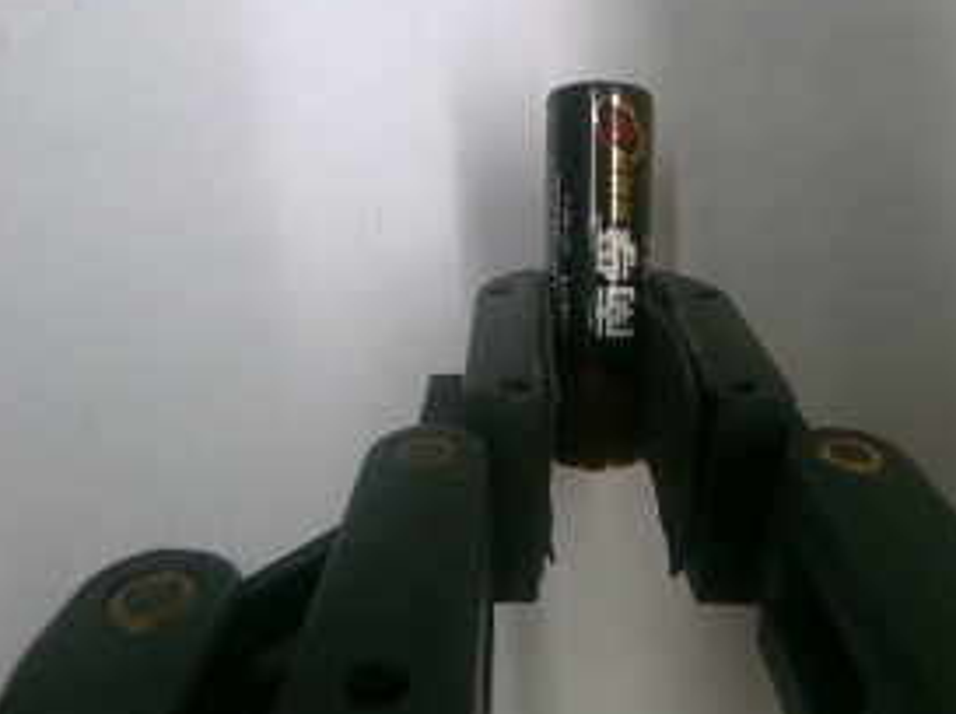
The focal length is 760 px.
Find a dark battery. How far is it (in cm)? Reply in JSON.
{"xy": [600, 113], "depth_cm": 8.0}
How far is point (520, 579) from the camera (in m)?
0.076
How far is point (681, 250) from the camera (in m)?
0.129
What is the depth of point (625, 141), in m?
0.080
